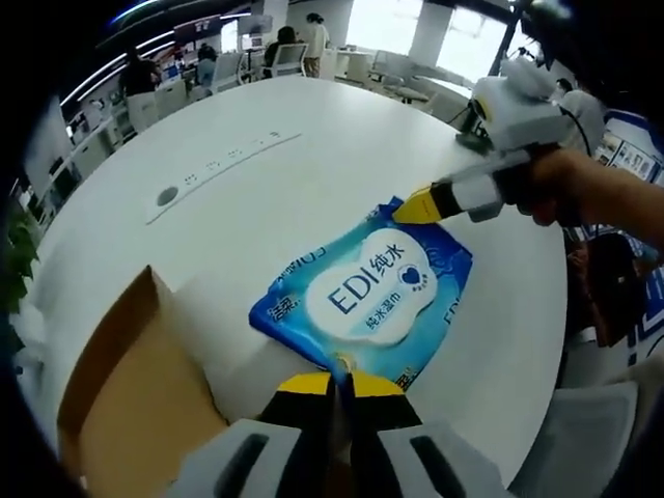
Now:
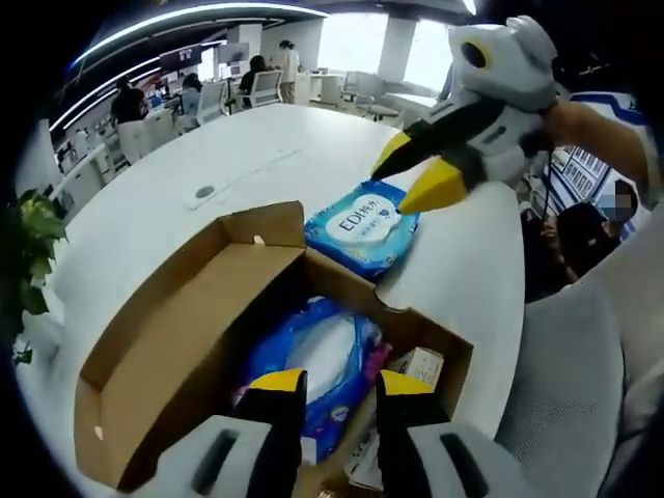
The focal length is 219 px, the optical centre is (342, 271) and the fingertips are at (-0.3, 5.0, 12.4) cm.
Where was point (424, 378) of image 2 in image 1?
out of view
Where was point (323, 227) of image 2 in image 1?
[300, 294]
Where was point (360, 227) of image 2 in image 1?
[366, 307]
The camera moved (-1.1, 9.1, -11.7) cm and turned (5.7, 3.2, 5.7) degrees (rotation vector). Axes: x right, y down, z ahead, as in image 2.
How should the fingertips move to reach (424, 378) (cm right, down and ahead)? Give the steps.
Match in image 1: out of view, so can't triangulate
Depth ~ 14.3 cm
Right of the camera ~ 6.2 cm
Down from the camera ~ 8.1 cm
From the fingertips = (right, down, depth) - fingertips = (6.2, 8.1, 14.3) - (-0.3, 5.0, 12.4) = (6.5, 3.1, 1.9) cm
Is that point where the fingertips would close? no
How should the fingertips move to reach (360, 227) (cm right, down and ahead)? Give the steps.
Match in image 1: (366, 307)
Lens distortion: small
With the camera's turn undone = (366, 307) rotated by (-5.7, -3.2, -5.7) degrees = (359, 328)
Disparity in y = 328 - 227 = 101 px
Pixels from centre = 328 - 271 = 57 px
Depth = (focal length * move down - pixels from centre * move ahead) / disparity = (219 * 9.1 - 57 * (-11.7)) / 101 = (1992.9 - (-666.9)) / 101 = 2659.8 / 101 = 26.3 cm
Right of the camera = (x - centre x) * depth / focal length = (360 - 342) * 26.3 / 219 = 2.2 cm
Down from the camera = (y - centre y) * depth / focal length = (227 - 271) * 26.3 / 219 = -5.3 cm
From the fingertips = (right, down, depth) - fingertips = (2.2, -5.3, 26.3) - (-0.3, 5.0, 12.4) = (2.5, -10.3, 13.9) cm
Is that point where the fingertips would close? no
